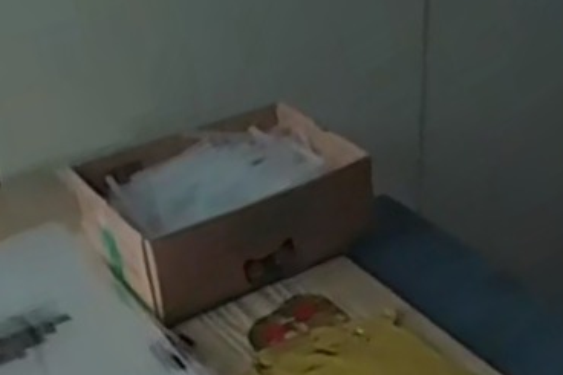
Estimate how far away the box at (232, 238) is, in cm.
70.5
